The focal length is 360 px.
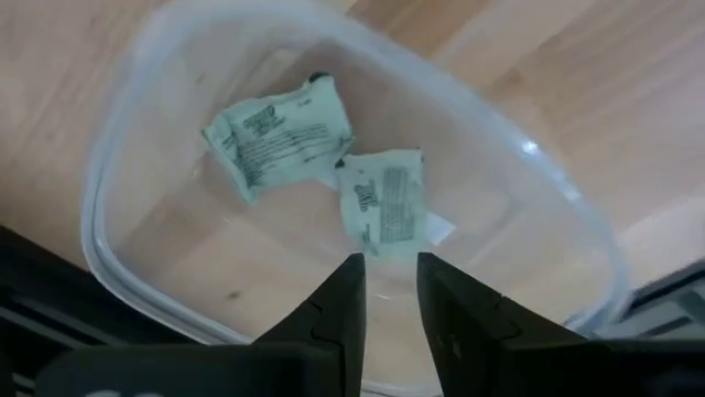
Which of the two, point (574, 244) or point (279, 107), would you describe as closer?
point (279, 107)

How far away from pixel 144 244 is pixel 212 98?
2.68 inches

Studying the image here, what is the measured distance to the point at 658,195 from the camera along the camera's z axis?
0.137 metres

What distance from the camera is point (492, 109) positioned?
0.115 m

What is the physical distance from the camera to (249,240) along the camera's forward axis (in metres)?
0.139

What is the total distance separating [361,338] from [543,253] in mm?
103

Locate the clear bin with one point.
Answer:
(133,254)

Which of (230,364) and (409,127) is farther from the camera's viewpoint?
(409,127)

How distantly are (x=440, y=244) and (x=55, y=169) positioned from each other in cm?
14.2

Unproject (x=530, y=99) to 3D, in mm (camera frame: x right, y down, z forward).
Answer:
(56, -33, 114)

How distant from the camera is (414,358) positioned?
0.181 m

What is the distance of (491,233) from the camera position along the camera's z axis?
143 mm

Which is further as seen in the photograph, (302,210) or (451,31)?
(302,210)

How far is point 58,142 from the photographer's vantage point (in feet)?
0.379

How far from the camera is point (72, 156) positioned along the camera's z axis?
11.8 centimetres

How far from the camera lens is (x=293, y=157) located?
0.115m

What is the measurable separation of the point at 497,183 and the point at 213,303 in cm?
12.8

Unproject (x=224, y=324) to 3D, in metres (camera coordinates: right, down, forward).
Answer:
(-0.061, 0.057, 0.165)
